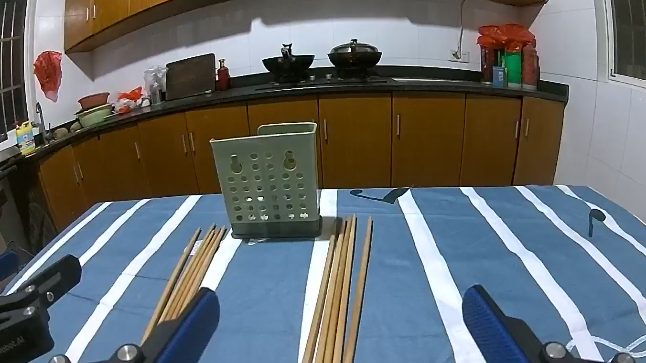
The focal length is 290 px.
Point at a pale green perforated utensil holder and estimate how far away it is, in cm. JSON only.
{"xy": [268, 172], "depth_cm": 35.5}
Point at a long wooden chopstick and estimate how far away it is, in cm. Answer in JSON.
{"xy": [353, 228], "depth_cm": 40.4}
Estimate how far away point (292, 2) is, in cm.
164.1
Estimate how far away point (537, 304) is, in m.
0.249
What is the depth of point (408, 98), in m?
1.426
